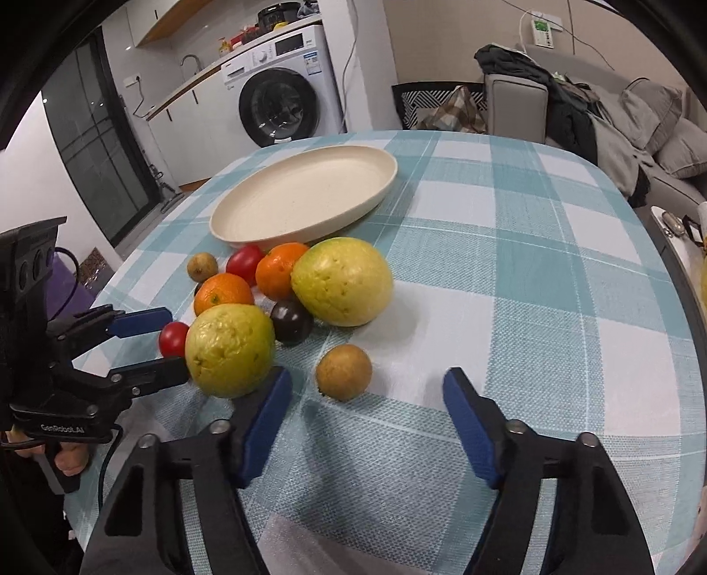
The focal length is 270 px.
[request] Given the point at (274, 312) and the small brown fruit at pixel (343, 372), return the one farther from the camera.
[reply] The point at (274, 312).
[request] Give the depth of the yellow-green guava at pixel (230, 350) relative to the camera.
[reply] 4.3 inches.
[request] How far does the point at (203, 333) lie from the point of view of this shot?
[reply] 4.3 inches.
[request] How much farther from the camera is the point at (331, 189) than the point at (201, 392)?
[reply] 4.8 inches.
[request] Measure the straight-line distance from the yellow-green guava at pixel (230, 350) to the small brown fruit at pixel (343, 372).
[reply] 2.1 inches.
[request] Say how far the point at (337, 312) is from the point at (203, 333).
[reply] 2.6 inches.
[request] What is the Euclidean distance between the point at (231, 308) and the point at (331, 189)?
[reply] 7.6 inches.
